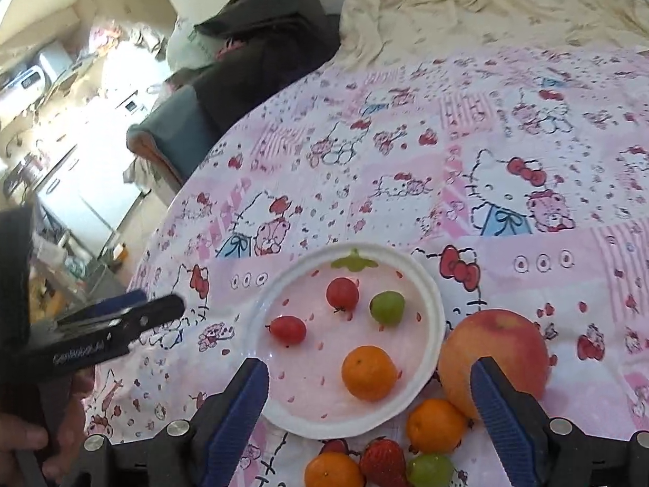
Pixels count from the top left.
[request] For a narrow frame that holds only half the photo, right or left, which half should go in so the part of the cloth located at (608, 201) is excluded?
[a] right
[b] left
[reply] [b] left
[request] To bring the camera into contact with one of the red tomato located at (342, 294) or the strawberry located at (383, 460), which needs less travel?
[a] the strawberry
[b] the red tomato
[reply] [a] the strawberry
